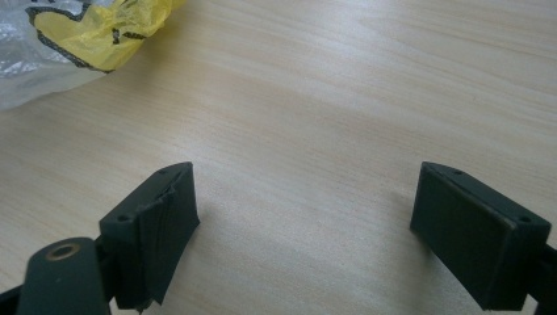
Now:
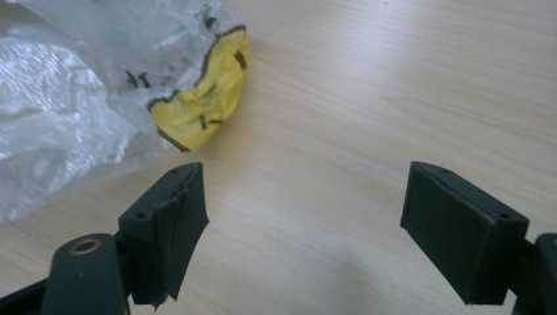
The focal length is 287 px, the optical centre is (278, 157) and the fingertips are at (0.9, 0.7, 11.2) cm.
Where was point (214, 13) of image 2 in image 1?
out of view
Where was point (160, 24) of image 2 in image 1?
out of view
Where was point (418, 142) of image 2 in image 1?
[399, 66]
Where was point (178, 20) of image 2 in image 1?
out of view
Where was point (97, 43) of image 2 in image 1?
out of view
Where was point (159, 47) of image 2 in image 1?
out of view
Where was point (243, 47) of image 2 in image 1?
out of view
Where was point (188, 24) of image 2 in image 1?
out of view
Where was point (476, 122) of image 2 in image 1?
[466, 42]
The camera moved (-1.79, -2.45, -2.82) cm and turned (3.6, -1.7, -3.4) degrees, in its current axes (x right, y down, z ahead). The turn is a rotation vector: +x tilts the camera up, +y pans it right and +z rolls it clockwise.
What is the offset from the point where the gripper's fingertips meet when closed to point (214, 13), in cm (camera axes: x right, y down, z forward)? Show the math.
In image 1: out of view, so can't triangulate
Depth by eye ≈ 17.8 cm
Right of the camera = (x − centre x) × depth ÷ focal length = (214 − 278) × 17.8 ÷ 287 = -4.0 cm
Down from the camera = (y − centre y) × depth ÷ focal length = (13 − 157) × 17.8 ÷ 287 = -8.9 cm
Offset = (right, down, depth) − fingertips = (-4.0, -8.9, 17.8) − (0.9, 0.7, 11.2) = (-4.9, -9.6, 6.6) cm
Would closing now pinch that exact spot? no
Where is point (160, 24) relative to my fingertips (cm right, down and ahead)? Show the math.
In image 1: out of view, so can't triangulate
Depth by eye ≈ 17.0 cm
Right of the camera = (x − centre x) × depth ÷ focal length = (160 − 278) × 17.0 ÷ 287 = -7.0 cm
Down from the camera = (y − centre y) × depth ÷ focal length = (24 − 157) × 17.0 ÷ 287 = -7.9 cm
Offset = (right, down, depth) − fingertips = (-7.0, -7.9, 17.0) − (0.9, 0.7, 11.2) = (-7.9, -8.6, 5.8) cm
Would closing now pinch that exact spot? no
